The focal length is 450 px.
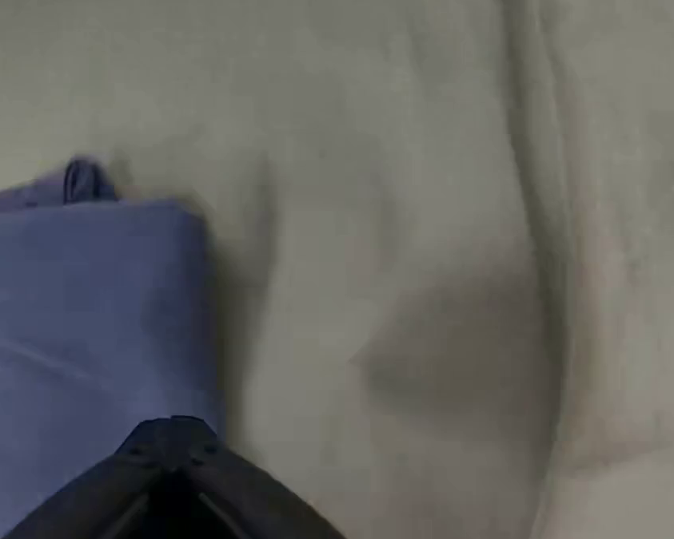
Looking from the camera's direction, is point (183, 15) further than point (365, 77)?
Yes

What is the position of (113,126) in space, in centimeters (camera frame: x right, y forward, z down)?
(-12.2, 22.5, -8.2)

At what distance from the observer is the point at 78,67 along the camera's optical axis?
0.861 feet

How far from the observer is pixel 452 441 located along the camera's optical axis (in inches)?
5.18

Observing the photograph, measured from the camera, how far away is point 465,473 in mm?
128

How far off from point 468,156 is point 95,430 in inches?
6.36

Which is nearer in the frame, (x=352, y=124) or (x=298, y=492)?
(x=298, y=492)

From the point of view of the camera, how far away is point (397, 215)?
15.4 cm

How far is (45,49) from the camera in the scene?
11.71 inches

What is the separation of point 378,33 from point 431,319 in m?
0.114

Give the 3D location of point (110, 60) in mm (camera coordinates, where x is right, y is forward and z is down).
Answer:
(-138, 245, -138)

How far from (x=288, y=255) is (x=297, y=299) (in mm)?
17

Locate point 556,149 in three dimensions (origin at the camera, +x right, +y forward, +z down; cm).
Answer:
(7.5, 14.0, -3.6)

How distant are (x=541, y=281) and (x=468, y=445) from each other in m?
0.051

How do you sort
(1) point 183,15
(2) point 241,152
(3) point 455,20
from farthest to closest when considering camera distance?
(1) point 183,15
(2) point 241,152
(3) point 455,20

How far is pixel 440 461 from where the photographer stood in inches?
5.16

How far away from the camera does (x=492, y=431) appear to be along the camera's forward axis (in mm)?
129

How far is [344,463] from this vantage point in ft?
0.459

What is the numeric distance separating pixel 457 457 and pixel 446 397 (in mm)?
18

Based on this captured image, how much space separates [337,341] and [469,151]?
0.076 metres

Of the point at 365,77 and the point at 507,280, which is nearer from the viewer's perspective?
the point at 507,280

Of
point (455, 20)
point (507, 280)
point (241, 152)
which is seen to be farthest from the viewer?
point (241, 152)

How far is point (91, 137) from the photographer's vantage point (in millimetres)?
232
